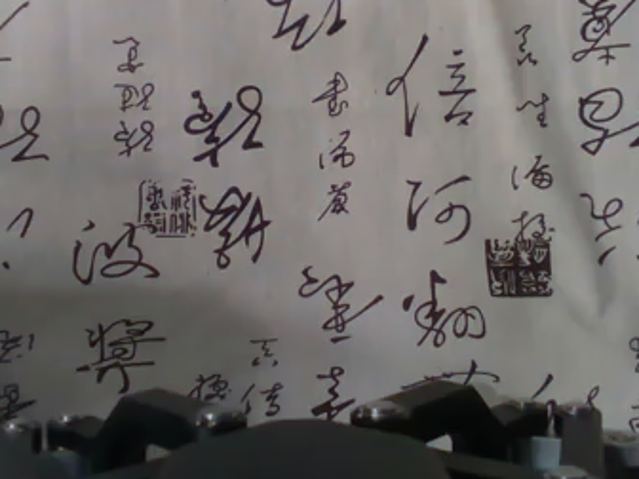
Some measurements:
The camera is forty-two centimetres above the table.
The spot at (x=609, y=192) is zero centimetres above the table.
